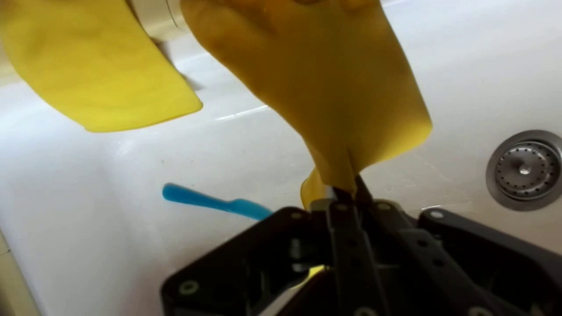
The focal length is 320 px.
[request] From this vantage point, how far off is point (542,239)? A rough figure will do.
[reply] The distance between the lens and point (542,239) is 18 inches.
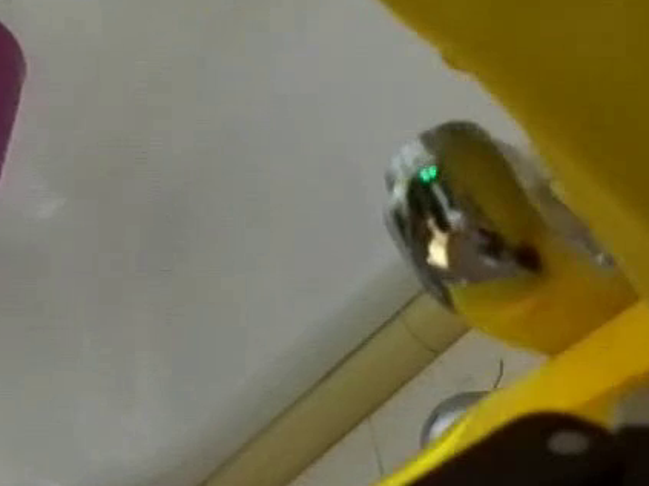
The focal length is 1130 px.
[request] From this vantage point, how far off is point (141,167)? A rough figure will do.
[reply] The distance between the lens and point (141,167) is 25 inches.
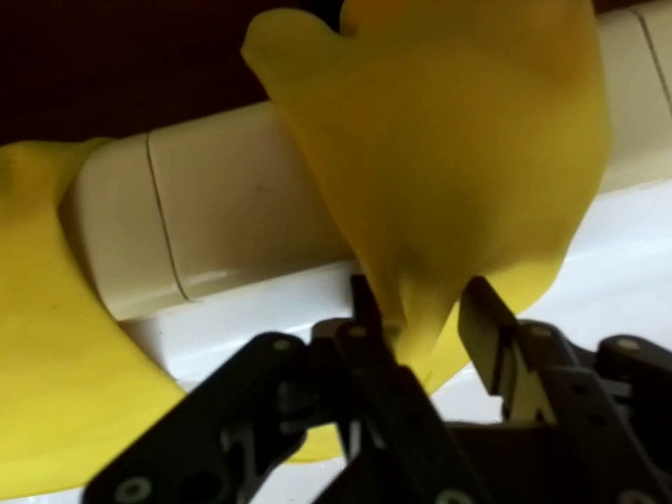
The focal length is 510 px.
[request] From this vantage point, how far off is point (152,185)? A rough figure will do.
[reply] The distance between the lens and point (152,185) is 6 inches.
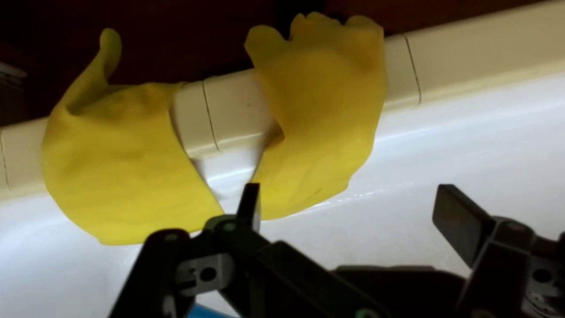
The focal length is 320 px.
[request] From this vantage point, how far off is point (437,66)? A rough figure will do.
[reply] The distance between the lens and point (437,66) is 9 inches.
